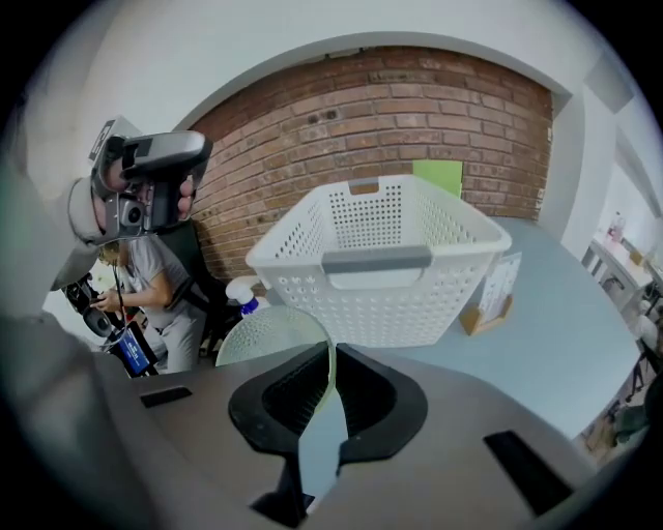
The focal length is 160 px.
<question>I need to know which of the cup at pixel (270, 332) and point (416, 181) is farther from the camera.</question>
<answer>Point (416, 181)</answer>
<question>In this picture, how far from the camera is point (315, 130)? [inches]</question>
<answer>19.2 in</answer>
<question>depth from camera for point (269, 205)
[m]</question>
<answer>0.715 m</answer>
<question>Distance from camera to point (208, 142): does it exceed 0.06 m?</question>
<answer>Yes</answer>
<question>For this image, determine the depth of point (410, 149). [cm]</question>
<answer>47.8 cm</answer>
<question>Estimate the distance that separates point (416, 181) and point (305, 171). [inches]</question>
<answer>18.3 in</answer>
